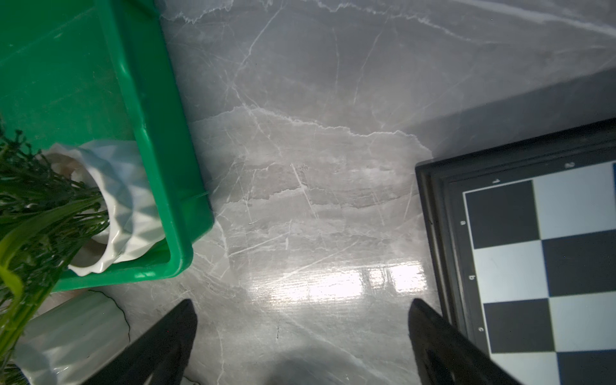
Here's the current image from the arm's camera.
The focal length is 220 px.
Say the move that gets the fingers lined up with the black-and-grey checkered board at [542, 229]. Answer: right 0.142 metres; up 0.010 metres
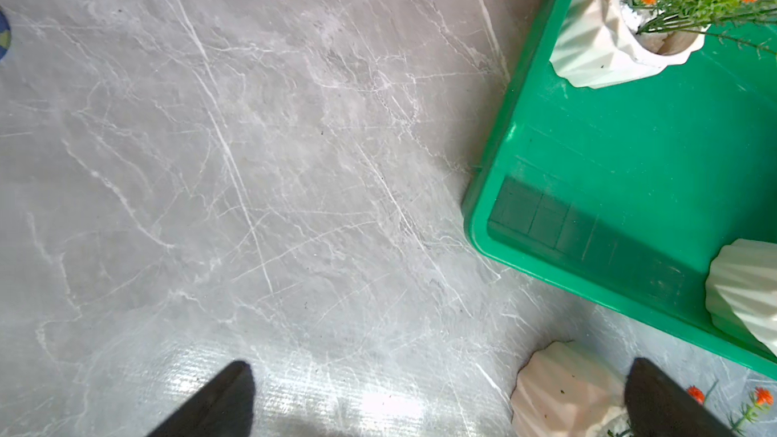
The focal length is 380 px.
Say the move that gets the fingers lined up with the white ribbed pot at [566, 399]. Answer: right 0.085 metres; down 0.168 metres
